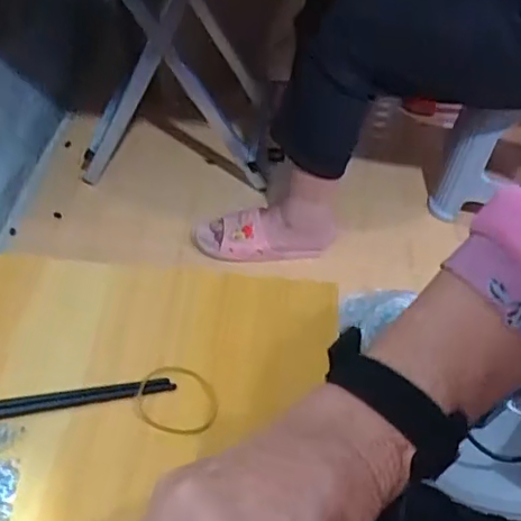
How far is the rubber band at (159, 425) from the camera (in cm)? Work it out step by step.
Edge pixels: (134, 402), (217, 402)
Physical span ≈ 5.0 cm
Apparent span = 217 - 134 = 83 px
Focal length ≈ 630 px
Distance = focal length × physical span / apparent span = 630 × 5.0 / 83 = 38.0 cm
